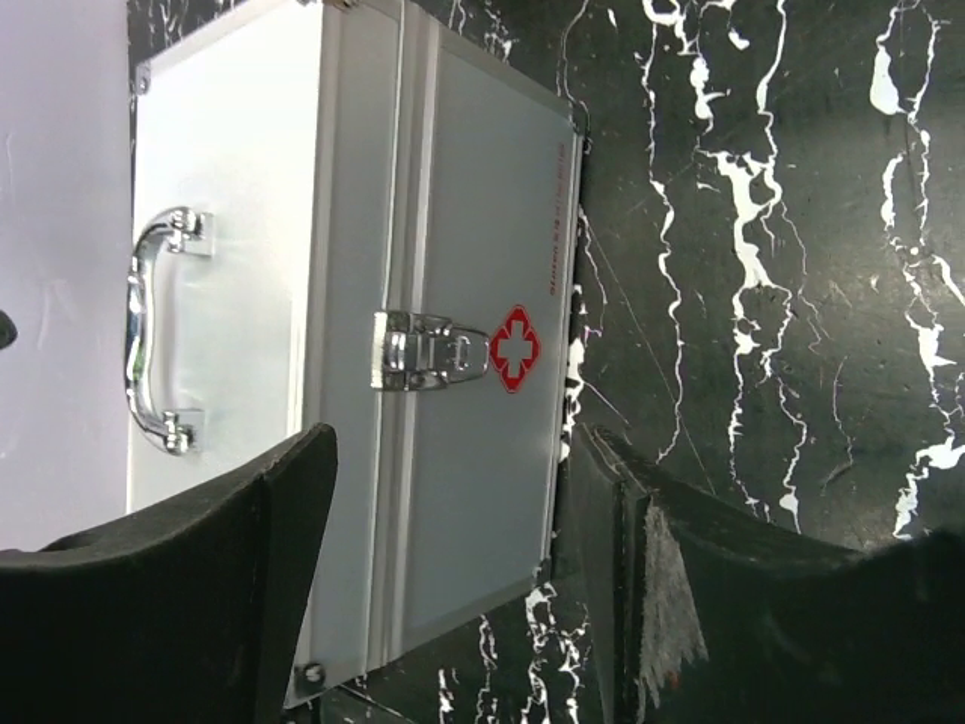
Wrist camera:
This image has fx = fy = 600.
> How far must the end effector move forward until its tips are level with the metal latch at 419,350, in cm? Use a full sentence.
Along the tool axis, the metal latch at 419,350 sits beyond the tool tip by 6.3 centimetres.
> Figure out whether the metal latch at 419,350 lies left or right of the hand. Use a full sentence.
With the gripper as reference, the metal latch at 419,350 sits to the left.
